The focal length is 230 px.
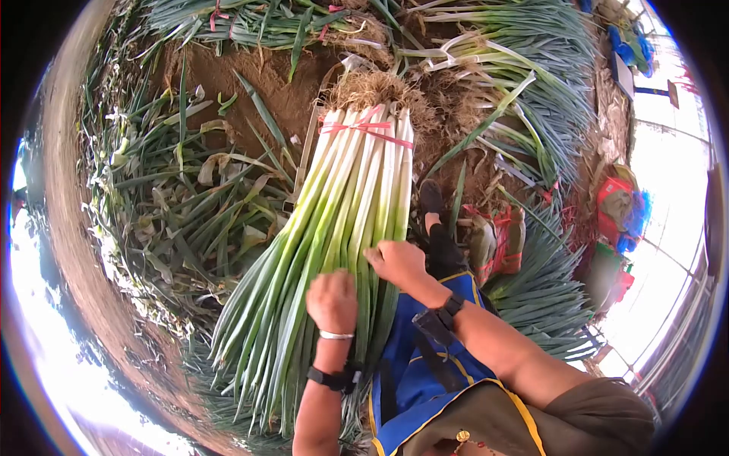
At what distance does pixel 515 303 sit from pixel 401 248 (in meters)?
0.774

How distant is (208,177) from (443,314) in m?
0.925

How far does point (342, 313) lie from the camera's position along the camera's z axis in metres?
0.363

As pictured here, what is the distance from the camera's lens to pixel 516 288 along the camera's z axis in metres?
0.827

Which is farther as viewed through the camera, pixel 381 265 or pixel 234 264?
pixel 234 264

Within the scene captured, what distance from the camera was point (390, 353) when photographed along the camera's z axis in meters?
0.476

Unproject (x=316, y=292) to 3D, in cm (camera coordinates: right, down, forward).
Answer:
(-8.6, 11.7, 37.6)

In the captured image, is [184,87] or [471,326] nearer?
[471,326]

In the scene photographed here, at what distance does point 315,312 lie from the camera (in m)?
0.373

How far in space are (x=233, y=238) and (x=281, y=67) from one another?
2.303 feet

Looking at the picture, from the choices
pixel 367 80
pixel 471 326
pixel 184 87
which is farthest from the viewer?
pixel 184 87

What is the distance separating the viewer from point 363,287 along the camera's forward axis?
49.1 centimetres

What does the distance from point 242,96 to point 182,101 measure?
30.7 centimetres

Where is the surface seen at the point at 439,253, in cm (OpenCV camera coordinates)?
(24.0, 10.1, 74.2)

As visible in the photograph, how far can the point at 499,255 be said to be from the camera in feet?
2.641

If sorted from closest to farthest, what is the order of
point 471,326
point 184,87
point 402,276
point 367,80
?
point 471,326, point 402,276, point 367,80, point 184,87

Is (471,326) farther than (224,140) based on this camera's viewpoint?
No

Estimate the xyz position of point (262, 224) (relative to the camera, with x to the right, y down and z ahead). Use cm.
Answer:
(-42.6, 0.7, 88.9)

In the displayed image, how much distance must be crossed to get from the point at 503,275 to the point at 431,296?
73.0cm

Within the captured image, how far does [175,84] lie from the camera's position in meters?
0.637

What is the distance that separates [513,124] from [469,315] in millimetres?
928

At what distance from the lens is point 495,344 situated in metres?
0.274

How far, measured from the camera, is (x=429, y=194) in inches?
35.28
